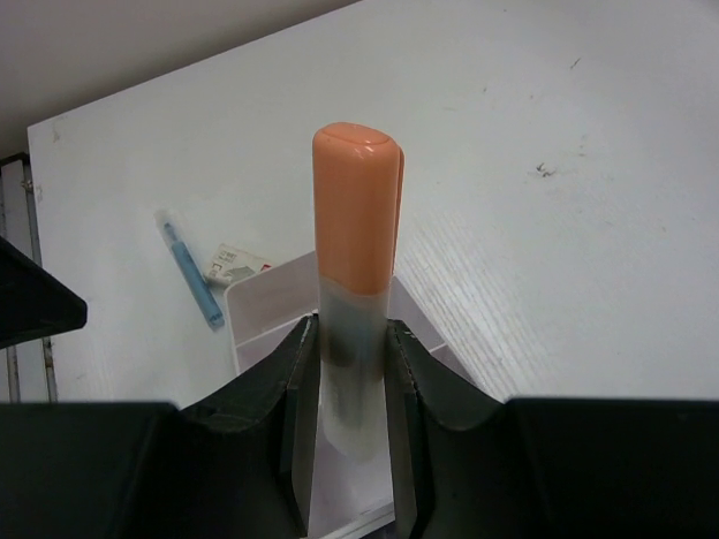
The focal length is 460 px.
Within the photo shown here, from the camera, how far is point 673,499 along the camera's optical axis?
30mm

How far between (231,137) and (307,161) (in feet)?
0.265

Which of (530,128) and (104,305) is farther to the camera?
(530,128)

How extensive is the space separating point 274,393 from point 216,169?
0.354 meters

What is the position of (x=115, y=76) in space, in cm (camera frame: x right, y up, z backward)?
(-25.3, 20.0, -46.0)

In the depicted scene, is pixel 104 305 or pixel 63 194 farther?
pixel 63 194

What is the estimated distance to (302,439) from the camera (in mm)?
98

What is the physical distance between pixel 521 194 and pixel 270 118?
23.6 cm

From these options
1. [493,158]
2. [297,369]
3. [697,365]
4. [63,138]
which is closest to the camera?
[297,369]

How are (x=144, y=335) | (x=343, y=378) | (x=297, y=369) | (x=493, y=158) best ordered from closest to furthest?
(x=297, y=369)
(x=343, y=378)
(x=144, y=335)
(x=493, y=158)

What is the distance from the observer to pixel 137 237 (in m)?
0.375

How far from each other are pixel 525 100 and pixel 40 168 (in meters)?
0.454

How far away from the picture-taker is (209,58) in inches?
19.07

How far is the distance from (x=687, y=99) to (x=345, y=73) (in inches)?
12.01

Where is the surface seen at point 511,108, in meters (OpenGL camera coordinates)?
(0.135, 0.143, -0.404)

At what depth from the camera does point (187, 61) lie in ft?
1.571

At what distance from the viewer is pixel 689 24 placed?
16.91 inches

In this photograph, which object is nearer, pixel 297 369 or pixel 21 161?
pixel 297 369

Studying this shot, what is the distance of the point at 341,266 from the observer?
0.365 ft

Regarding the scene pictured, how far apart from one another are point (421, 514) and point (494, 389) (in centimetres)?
24.8

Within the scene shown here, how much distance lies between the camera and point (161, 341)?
0.332m

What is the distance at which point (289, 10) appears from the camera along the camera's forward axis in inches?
18.92

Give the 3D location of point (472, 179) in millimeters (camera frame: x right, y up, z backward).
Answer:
(93, 74, -374)
